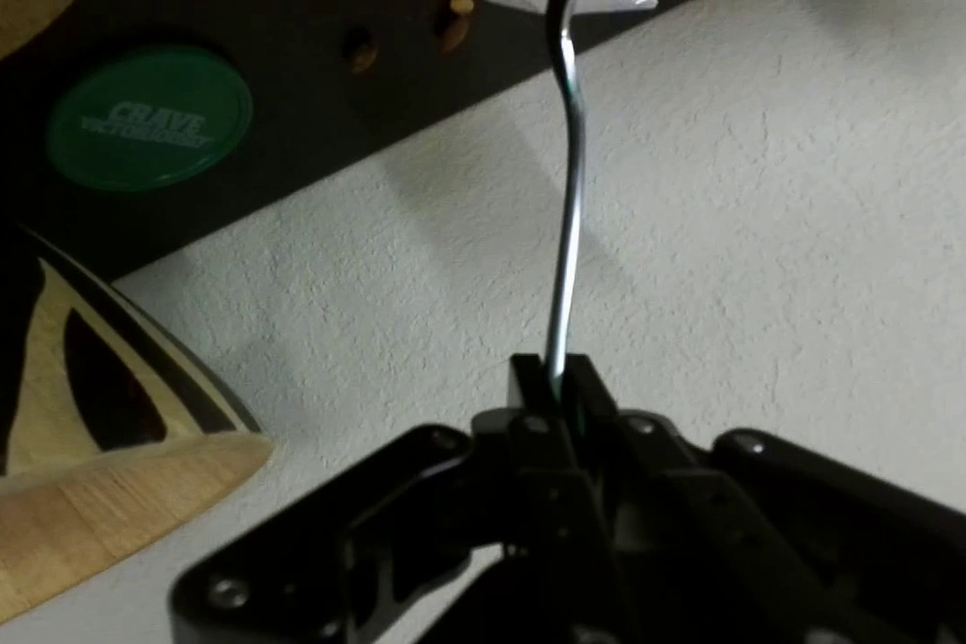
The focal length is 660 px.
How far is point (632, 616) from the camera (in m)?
0.073
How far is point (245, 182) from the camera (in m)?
0.376
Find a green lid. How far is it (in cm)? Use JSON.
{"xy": [149, 120], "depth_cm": 28.1}
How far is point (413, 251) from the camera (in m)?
0.404
